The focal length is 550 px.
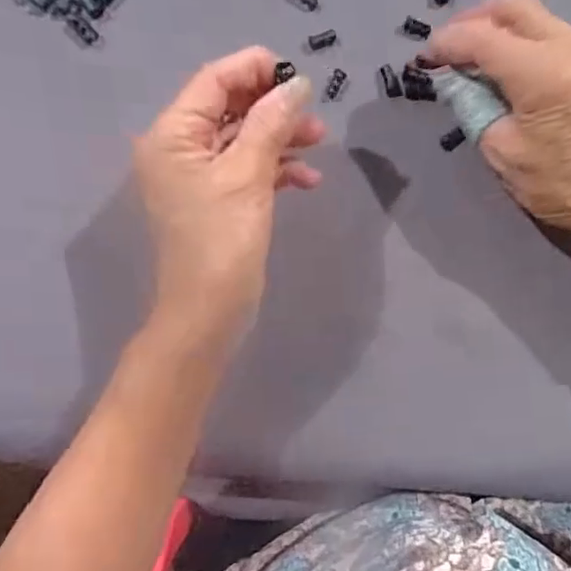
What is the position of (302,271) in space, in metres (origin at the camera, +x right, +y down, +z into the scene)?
(0.012, -0.007, 0.310)

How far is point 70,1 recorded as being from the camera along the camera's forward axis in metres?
0.355

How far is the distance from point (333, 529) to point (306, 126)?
27.2cm

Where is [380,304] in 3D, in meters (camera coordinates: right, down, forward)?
(0.057, 0.012, 0.315)

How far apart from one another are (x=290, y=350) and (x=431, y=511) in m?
0.171

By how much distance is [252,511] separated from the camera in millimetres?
409

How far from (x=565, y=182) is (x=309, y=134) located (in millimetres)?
126

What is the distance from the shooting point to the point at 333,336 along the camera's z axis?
1.021ft

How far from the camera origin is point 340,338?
311 mm

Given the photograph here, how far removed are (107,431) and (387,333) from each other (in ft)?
0.508

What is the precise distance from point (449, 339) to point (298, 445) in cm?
10.6

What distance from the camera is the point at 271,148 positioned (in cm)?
25.8

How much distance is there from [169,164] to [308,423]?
0.526 feet

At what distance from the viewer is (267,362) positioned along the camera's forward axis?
308 mm

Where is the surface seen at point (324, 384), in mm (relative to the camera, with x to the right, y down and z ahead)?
(24, 57, 311)

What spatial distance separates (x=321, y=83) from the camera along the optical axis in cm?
34.5

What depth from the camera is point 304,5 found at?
34.8 cm

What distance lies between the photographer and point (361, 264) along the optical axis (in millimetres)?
317
